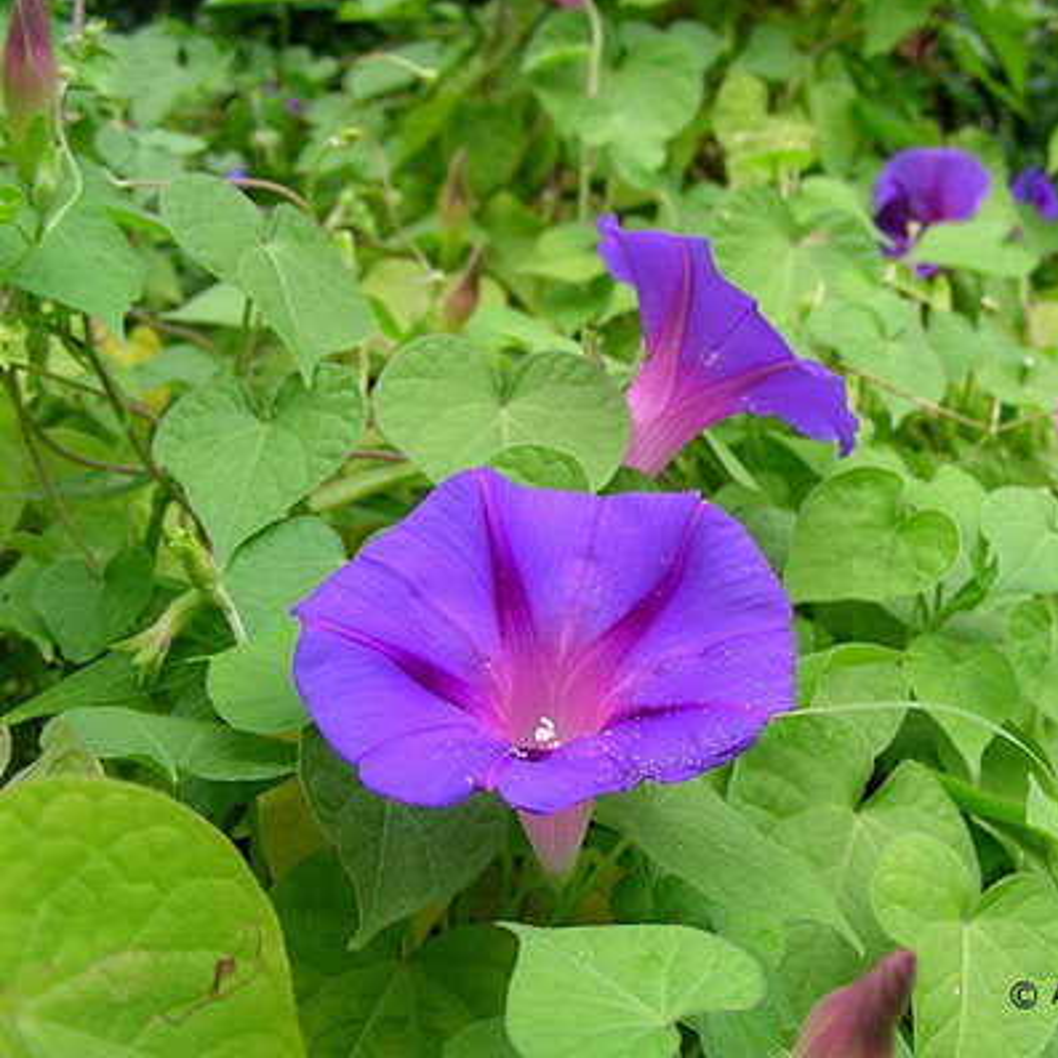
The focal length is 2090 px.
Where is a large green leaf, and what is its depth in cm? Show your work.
Location: (720, 854)
Edge pixels: (608, 795), (856, 936)
Size in the image = √((856 - 608)² + (936 - 795)²) = 285 px
Actual size ≈ 4.7 cm
Depth = focal length × actual size / size in the image = 2090 × 4.7 / 285 = 34.5 cm
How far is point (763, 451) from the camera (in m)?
0.503
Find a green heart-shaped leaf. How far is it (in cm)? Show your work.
Location: (499, 409)
Edge pixels: (377, 395), (630, 422)
Size in the image = √((630 - 377)² + (422 - 395)²) = 254 px
Actual size ≈ 5.0 cm
Depth = focal length × actual size / size in the image = 2090 × 5.0 / 254 = 41.1 cm
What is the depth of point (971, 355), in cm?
57.0
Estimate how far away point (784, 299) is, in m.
0.544
